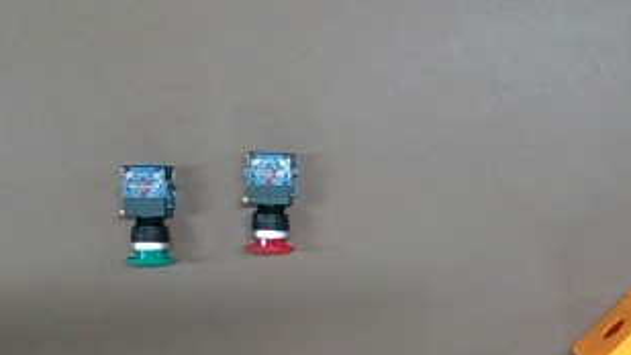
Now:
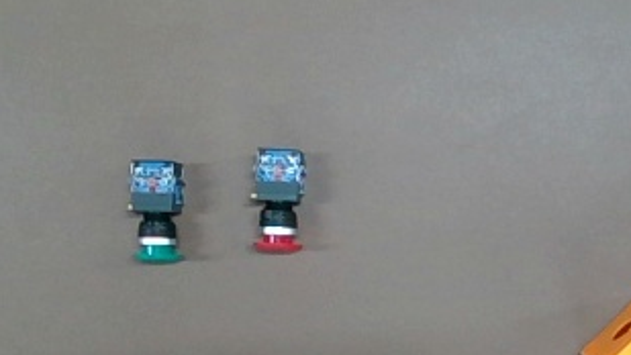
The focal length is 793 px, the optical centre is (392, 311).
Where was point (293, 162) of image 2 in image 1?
[283, 165]
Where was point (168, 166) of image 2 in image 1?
[159, 170]
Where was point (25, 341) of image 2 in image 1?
[22, 344]
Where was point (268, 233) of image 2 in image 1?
[260, 236]
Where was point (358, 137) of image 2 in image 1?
[348, 138]
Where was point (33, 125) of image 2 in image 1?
[22, 129]
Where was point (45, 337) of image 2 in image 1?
[42, 340]
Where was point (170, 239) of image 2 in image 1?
[163, 244]
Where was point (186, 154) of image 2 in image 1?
[177, 156]
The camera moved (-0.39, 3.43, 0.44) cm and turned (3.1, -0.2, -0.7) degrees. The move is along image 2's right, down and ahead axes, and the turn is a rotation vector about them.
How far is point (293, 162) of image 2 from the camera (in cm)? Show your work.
Same point in image 1: (283, 165)
Lens distortion: small
With the camera's turn undone = (283, 165) rotated by (-3.1, 0.2, 0.7) degrees = (288, 208)
Shift in y = 208 - 162 = 46 px
Pixels from centre = 208 - 311 = -103 px
Depth = (focal length × move down - pixels from centre × move ahead) / shift = (793 × 3.43 - (-103) × 0.44) / 46 = (2719.99 - (-45.32)) / 46 = 2765.31 / 46 = 60.1 cm
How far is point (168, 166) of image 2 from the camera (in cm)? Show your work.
Same point in image 1: (159, 170)
Lens distortion: small
With the camera's turn undone = (159, 170) rotated by (-3.1, 0.2, 0.7) degrees = (165, 211)
Shift in y = 211 - 166 = 45 px
Pixels from centre = 211 - 311 = -100 px
Depth = (focal length × move down - pixels from centre × move ahead) / shift = (793 × 3.43 - (-100) × 0.44) / 45 = (2719.99 - (-44)) / 45 = 2763.99 / 45 = 61.4 cm
